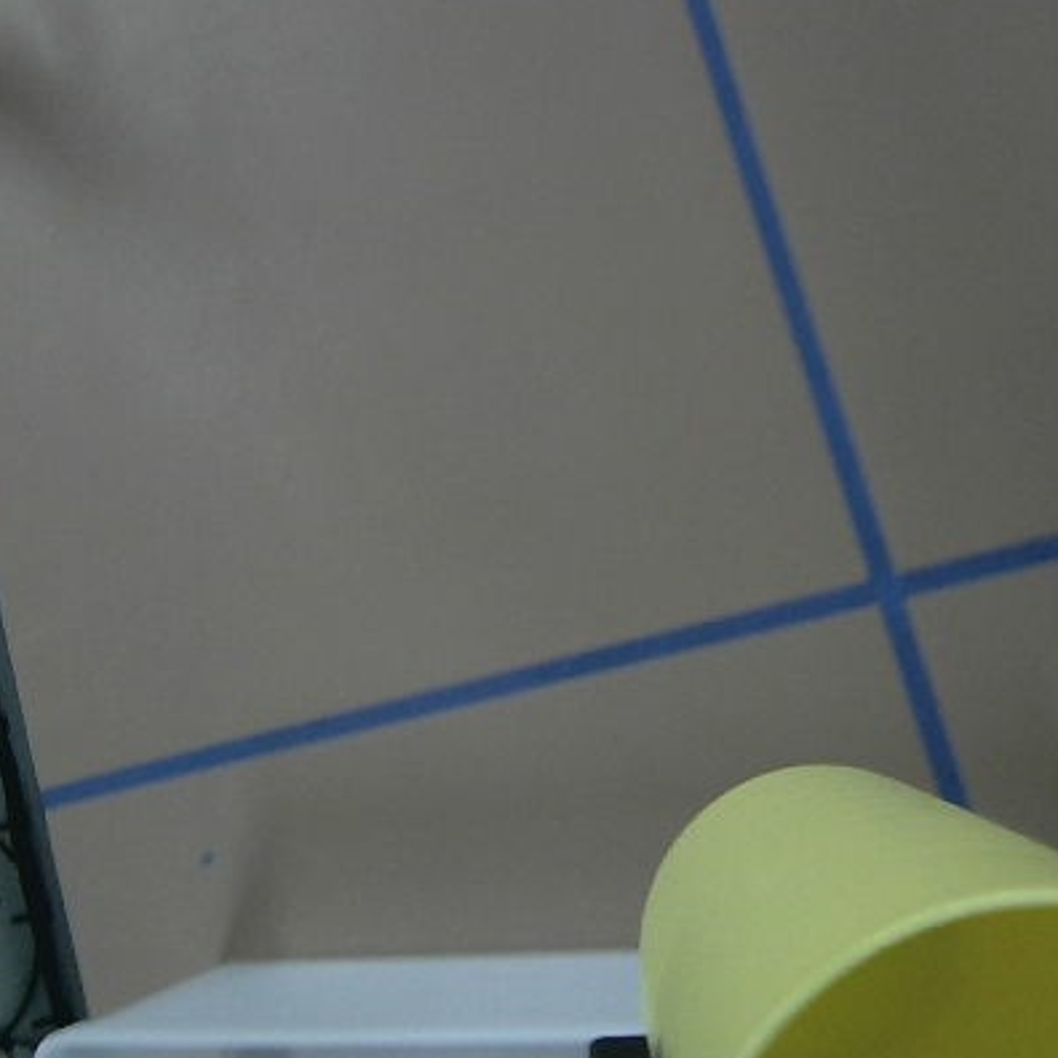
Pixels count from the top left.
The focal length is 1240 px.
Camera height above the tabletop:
50.2 centimetres.
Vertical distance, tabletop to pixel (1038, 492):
0.0 centimetres.
